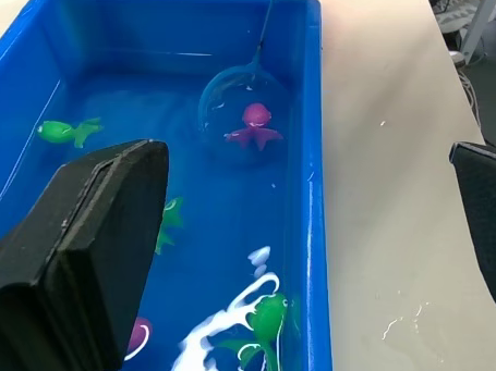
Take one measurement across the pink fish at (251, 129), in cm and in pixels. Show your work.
True size ~ 3.1 cm
Edges: (231, 141), (270, 119)
Size in pixels = sqrt((270 - 231)**2 + (141 - 119)**2) = 45 px
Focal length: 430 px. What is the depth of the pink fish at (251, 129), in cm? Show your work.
Depth = focal length * true size / size in pixels = 430 * 3.1 / 45 = 29.6 cm
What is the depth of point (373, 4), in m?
0.435
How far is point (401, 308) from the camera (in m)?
0.233
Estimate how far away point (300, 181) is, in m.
0.203
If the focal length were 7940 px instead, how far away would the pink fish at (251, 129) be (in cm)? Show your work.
Depth = focal length * true size / size in pixels = 7940 * 3.1 / 45 = 547.0 cm
